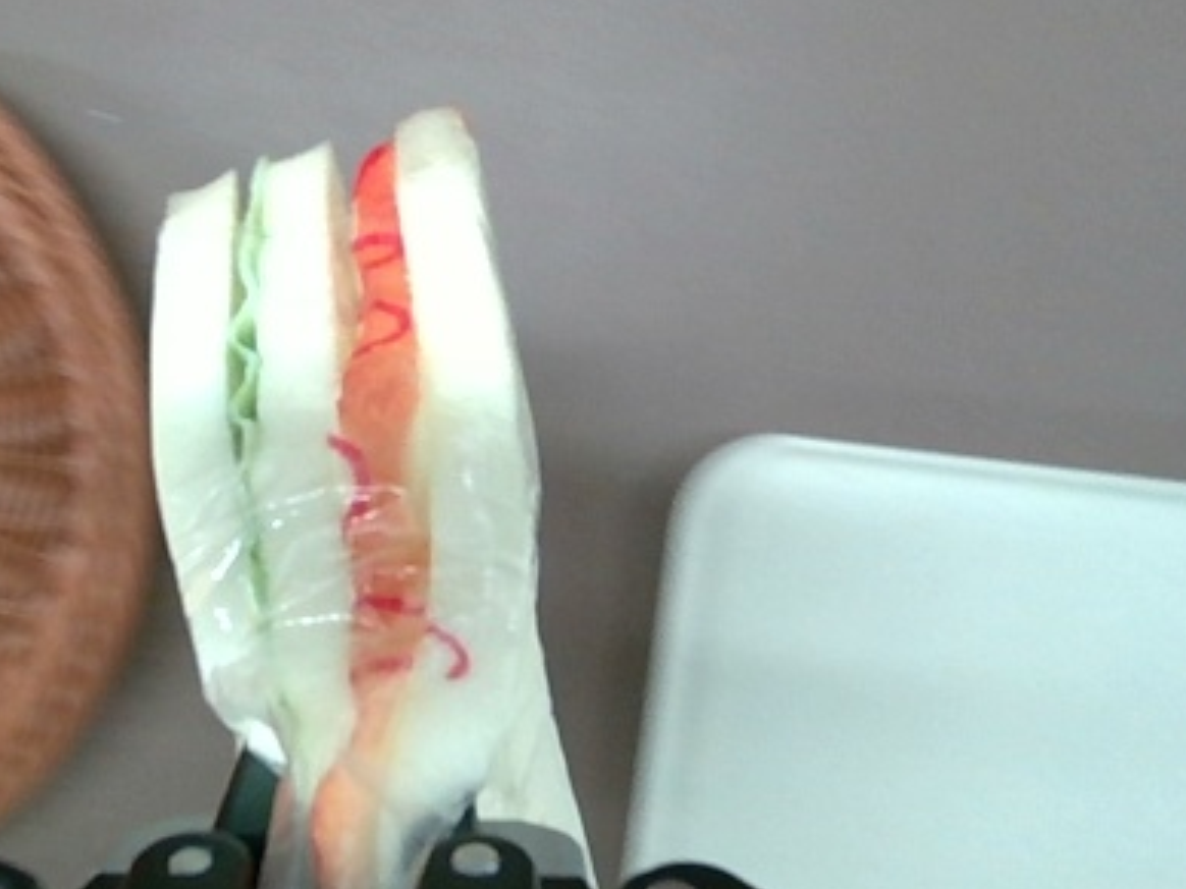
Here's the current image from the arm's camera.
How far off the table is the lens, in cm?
39.7 cm

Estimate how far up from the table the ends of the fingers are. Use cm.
24.0 cm

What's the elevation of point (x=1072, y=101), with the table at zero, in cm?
0.0 cm

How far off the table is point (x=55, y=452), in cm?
1.6 cm

